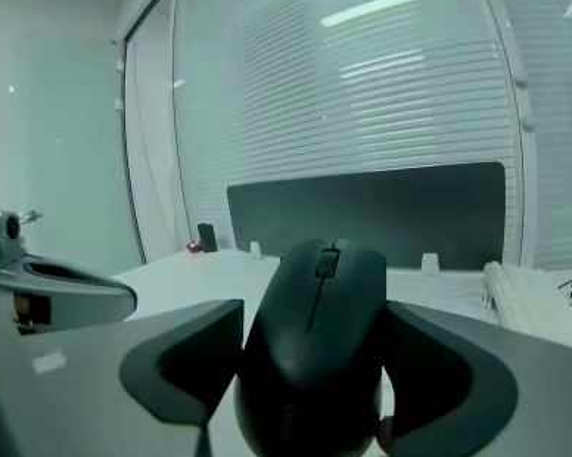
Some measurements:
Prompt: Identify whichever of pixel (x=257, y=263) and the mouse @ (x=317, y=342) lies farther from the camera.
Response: Pixel (x=257, y=263)

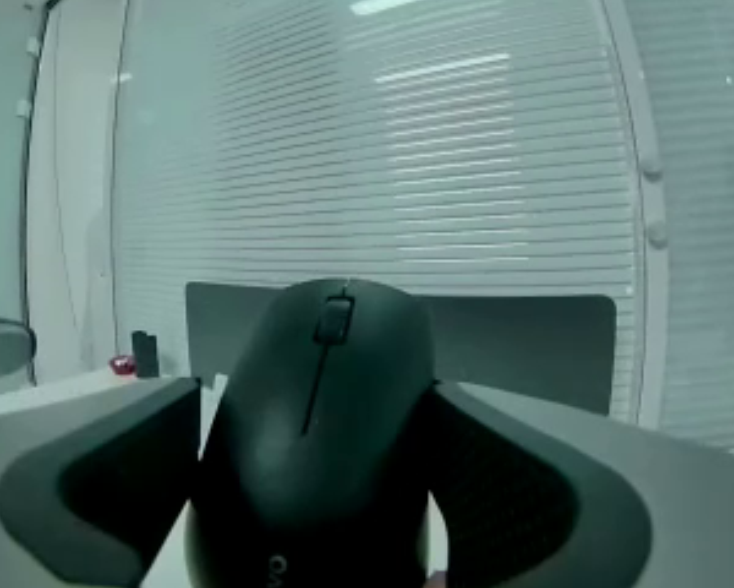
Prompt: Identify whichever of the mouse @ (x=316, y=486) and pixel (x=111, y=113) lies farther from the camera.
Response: Pixel (x=111, y=113)

